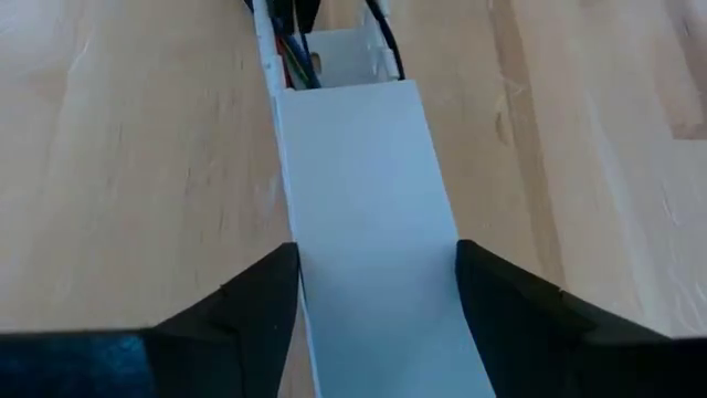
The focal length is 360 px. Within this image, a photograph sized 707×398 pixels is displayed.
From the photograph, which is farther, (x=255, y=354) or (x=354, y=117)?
(x=354, y=117)

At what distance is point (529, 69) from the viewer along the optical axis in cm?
18.8

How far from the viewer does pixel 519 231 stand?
16.2cm

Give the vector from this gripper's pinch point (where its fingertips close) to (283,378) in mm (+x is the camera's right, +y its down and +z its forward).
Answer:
(-37, 50, 28)

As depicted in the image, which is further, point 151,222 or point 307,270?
point 151,222

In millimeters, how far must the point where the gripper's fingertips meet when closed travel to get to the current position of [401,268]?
11

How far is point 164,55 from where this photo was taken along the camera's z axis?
0.175m

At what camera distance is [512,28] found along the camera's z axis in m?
0.195

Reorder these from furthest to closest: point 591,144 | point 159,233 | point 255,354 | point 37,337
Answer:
point 591,144
point 159,233
point 255,354
point 37,337

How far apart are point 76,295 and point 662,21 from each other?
0.324 m

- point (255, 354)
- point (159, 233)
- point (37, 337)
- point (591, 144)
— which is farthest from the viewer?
point (591, 144)

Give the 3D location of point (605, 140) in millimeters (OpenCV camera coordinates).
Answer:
(127, -29, 178)

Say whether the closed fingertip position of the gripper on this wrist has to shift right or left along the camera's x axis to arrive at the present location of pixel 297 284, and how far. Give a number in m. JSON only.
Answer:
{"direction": "left", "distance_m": 0.024}

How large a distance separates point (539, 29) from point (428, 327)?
18.3 centimetres

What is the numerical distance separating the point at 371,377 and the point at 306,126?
7.4 cm

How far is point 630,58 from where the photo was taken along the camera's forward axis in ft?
0.637

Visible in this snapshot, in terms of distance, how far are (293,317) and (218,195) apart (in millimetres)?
88

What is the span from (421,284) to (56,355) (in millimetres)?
79

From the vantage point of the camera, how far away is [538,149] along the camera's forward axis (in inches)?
6.88

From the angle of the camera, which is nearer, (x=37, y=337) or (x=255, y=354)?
(x=37, y=337)

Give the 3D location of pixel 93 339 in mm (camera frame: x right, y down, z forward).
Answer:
(-26, 14, 35)

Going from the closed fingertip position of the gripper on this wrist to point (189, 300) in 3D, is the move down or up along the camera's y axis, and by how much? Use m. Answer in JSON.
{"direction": "down", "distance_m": 0.022}

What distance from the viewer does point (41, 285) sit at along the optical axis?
0.465 feet

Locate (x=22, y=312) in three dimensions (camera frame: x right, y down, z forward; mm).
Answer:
(-128, 44, 139)

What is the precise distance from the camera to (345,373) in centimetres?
9.1

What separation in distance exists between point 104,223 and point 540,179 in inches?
7.73

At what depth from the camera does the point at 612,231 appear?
0.541 feet
